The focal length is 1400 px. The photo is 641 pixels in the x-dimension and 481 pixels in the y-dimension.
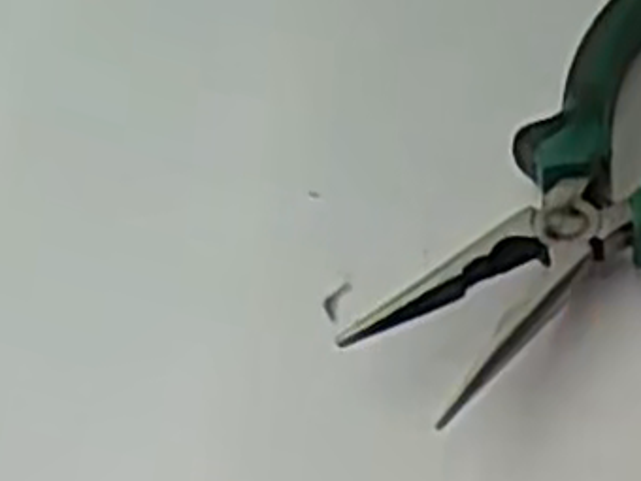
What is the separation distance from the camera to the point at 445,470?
0.30m

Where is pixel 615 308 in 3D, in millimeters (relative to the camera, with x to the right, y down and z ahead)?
(68, 16, 320)

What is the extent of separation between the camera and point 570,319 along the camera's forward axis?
0.32m

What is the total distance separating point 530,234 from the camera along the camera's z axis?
322 millimetres

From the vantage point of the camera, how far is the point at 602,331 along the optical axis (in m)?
0.32

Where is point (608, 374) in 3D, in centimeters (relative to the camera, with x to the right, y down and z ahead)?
(6.5, 3.1, 31.4)

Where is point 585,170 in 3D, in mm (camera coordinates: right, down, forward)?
(64, -17, 331)

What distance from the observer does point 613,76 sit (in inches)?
14.22

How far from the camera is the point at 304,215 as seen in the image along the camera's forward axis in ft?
1.18

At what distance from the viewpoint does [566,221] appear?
321 mm

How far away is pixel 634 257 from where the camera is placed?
1.057 feet

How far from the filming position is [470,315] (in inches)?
12.71
